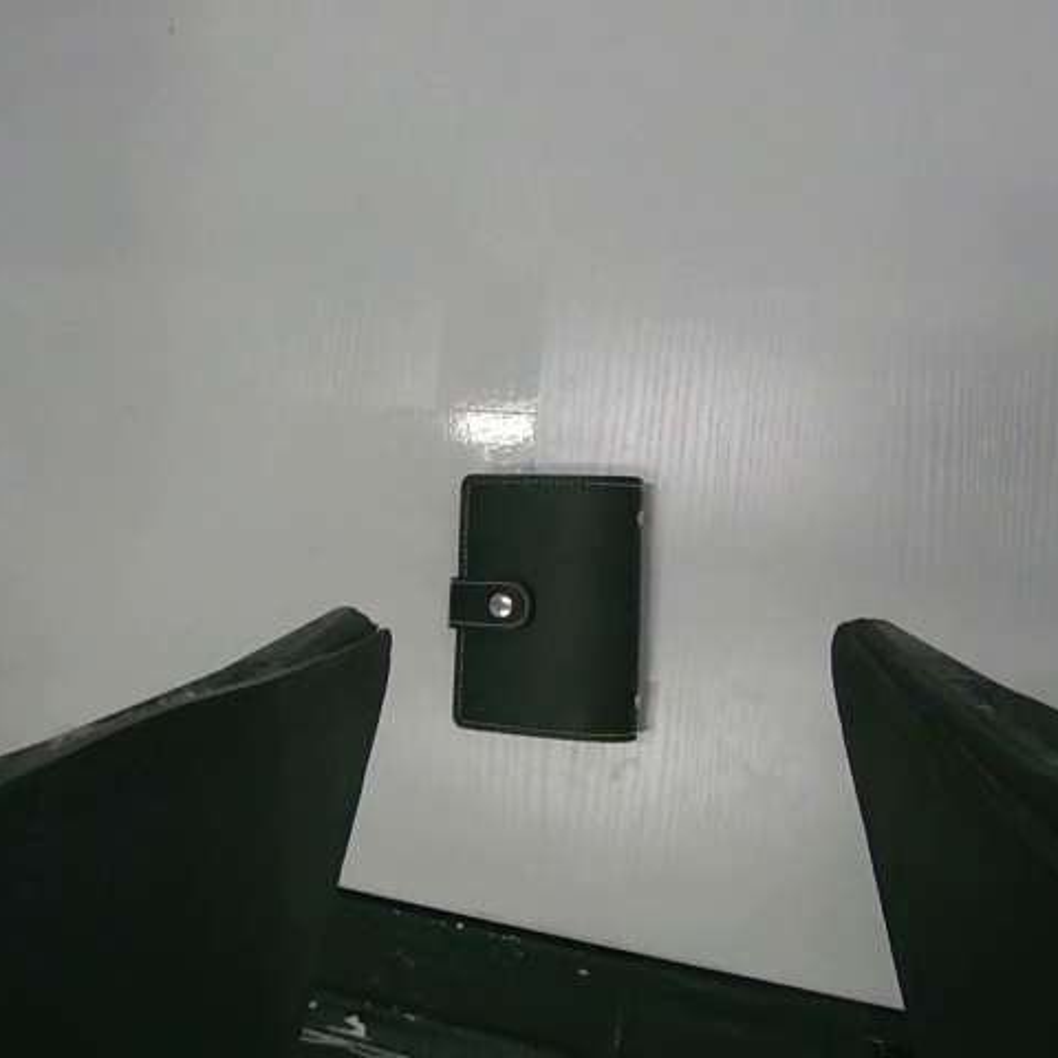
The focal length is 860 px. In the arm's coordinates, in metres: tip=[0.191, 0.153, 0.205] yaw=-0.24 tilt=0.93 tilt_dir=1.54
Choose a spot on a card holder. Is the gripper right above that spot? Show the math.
Card holder: at (545, 594)
Spot straight below the gripper: (759, 590)
Gap right in the image ~ -0.081 m
Gap up in the image ~ -0.001 m
Image right, in the arm's axes = (cos(yaw), sin(yaw)) = (cos(-0.24), sin(-0.24)) = (0.971, -0.238)
Image up, in the arm's axes = (-sin(yaw), cos(yaw)) = (0.238, 0.971)
Move = gap right * image right + gap up * image up = -0.081 * (0.971, -0.238) + (-0.001) * (0.238, 0.971) = (-0.079, 0.018) m
New position = tip + move = (0.191, 0.153) + (-0.079, 0.018) = (0.112, 0.171) m
Distance to move = sqrt((-0.079)**2 + 0.018**2) = 0.081 m
Lined up (within 0.02 m)? 0.081 >= 0.02, so no
